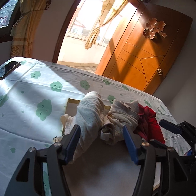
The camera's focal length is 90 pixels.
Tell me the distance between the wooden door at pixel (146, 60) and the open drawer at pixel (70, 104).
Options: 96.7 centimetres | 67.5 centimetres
96.7 centimetres
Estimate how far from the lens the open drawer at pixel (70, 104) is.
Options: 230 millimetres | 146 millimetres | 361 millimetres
230 millimetres
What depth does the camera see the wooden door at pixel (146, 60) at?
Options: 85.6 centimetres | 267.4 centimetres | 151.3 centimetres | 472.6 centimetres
85.6 centimetres
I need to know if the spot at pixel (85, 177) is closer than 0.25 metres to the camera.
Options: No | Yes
Yes
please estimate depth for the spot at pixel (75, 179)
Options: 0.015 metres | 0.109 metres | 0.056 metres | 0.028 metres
0.109 metres
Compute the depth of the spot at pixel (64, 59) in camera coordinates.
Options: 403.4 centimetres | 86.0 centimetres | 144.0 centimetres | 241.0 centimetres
241.0 centimetres
